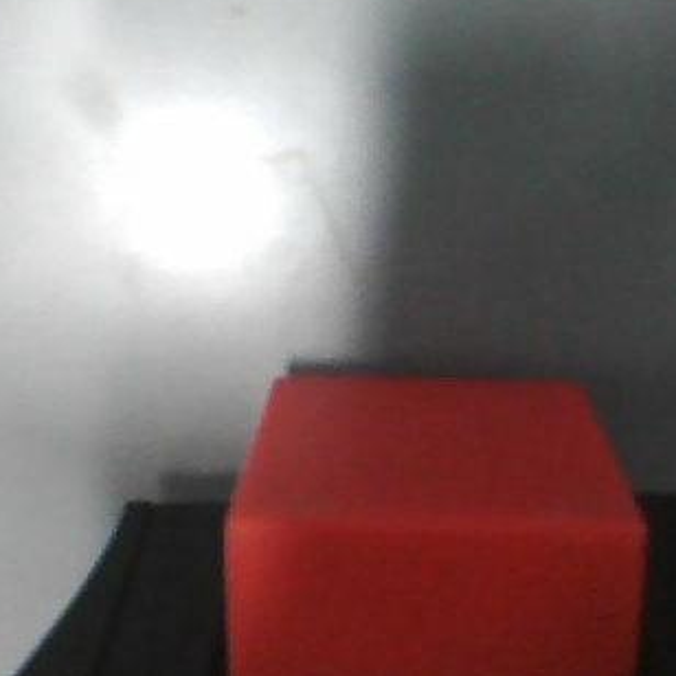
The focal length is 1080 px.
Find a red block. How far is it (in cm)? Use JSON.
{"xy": [437, 536], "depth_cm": 8.7}
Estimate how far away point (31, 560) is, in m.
0.147
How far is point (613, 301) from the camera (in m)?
0.133
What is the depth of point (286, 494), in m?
0.091
